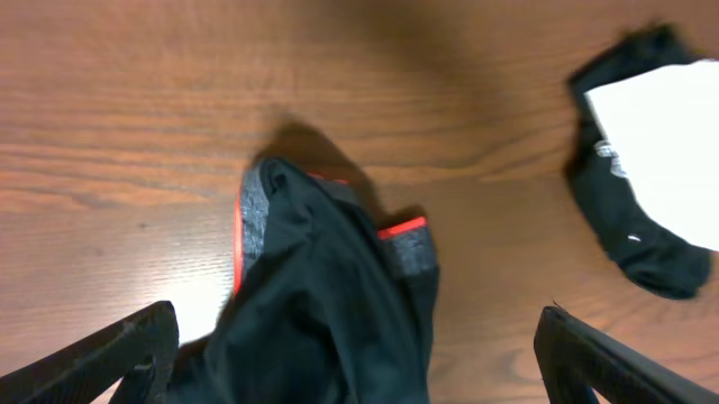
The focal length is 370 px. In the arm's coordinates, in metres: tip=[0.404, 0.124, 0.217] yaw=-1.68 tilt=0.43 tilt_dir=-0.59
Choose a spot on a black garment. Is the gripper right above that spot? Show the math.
Black garment: at (663, 263)
Where the gripper would land: (305, 229)
Offset right in the image ≈ 0.341 m
Offset up in the image ≈ -0.036 m
Image right, in the arm's axes = (cos(yaw), sin(yaw)) = (cos(-1.68), sin(-1.68)) = (-0.109, -0.994)
Image up, in the arm's axes = (-sin(yaw), cos(yaw)) = (0.994, -0.109)
Move = offset right × image right + offset up × image up = 0.341 × (-0.109, -0.994) + (-0.036) × (0.994, -0.109) = (-0.073, -0.335) m
New position = tip + move = (0.404, 0.124) + (-0.073, -0.335) = (0.331, -0.211) m
Distance to move = √((-0.073)² + (-0.335)²) = 0.343 m
Lined up (within 0.02 m)? 0.343 ≥ 0.02, so no
